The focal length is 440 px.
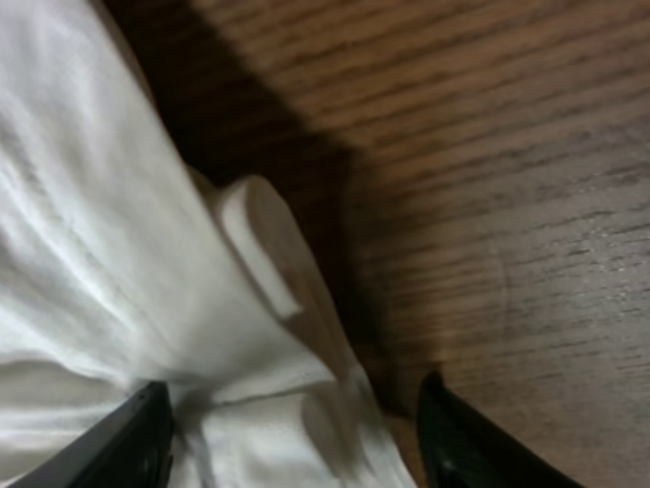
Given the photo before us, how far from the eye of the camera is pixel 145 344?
0.07m

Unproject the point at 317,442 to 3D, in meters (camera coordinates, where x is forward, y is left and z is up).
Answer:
(0.077, 0.001, -0.035)

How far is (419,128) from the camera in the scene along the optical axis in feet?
0.22

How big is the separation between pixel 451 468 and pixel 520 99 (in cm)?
6.3

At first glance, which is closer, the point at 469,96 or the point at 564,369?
the point at 469,96

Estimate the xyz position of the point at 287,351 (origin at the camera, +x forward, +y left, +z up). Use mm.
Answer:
(72, 6, -18)

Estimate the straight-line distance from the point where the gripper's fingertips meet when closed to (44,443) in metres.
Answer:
0.06

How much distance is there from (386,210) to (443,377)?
0.133 feet

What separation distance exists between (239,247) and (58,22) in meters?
0.04

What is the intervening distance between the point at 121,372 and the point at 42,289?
2.1 cm

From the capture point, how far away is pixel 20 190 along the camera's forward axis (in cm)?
6.0

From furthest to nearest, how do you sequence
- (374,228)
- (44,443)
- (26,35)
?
(44,443) → (374,228) → (26,35)

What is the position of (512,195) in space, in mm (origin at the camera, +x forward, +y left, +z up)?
(73, -31, 8)

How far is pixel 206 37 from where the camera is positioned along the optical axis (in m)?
0.06

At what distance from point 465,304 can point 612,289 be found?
2.5cm

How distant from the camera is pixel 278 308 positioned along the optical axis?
0.216 feet

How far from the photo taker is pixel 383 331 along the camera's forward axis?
0.289 ft

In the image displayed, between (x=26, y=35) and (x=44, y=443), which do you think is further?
(x=44, y=443)

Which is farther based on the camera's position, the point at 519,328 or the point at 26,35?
the point at 519,328

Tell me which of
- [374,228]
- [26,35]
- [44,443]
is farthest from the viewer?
[44,443]

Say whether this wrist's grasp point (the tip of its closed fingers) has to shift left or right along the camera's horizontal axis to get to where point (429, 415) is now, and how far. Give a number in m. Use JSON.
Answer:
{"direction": "right", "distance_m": 0.026}

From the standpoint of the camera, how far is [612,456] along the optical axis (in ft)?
0.33

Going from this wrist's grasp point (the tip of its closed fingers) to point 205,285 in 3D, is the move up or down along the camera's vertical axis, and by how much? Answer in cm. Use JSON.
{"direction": "up", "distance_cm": 2.8}

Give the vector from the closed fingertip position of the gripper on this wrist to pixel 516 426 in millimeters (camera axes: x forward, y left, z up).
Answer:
(4, -47, -6)

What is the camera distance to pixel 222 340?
7.1 cm

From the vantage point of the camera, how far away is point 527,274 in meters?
0.08
